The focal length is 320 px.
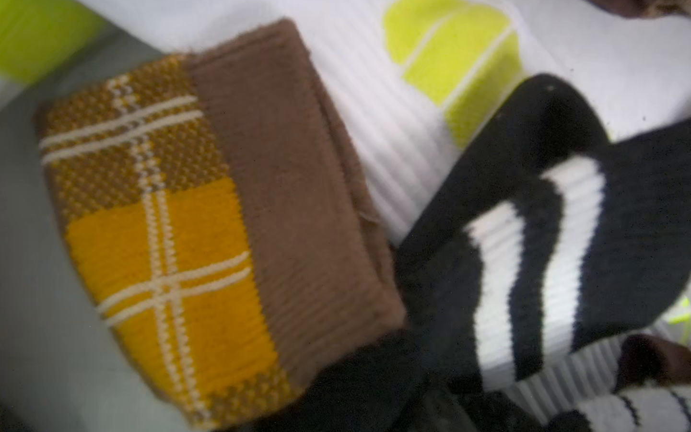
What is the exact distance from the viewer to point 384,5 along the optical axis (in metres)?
0.080

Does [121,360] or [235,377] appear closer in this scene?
[235,377]

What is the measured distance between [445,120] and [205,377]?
0.243 ft

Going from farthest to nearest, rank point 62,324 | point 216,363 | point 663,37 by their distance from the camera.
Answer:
point 663,37 > point 62,324 > point 216,363

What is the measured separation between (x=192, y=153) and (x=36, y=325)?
6.2 centimetres

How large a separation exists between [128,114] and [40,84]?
0.022 metres

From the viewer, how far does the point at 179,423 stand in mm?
94

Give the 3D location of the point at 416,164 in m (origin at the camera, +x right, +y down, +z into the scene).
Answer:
(0.017, -0.012, 0.078)

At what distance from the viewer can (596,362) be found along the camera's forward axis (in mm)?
113

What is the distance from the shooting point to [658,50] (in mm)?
133

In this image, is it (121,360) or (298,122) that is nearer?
(298,122)

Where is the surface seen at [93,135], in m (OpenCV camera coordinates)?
(-0.052, -0.015, 0.063)

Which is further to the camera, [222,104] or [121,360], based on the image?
[121,360]

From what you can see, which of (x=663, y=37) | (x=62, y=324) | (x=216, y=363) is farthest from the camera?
(x=663, y=37)

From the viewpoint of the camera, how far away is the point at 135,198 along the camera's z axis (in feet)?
0.206

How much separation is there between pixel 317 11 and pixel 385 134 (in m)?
0.031

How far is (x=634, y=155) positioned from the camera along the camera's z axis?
65mm

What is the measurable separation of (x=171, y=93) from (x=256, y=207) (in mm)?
29

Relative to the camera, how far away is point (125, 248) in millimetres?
62

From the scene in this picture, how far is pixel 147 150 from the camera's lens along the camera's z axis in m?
0.064

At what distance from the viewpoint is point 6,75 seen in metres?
0.059

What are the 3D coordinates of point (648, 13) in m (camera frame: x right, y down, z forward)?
(0.108, -0.069, 0.118)
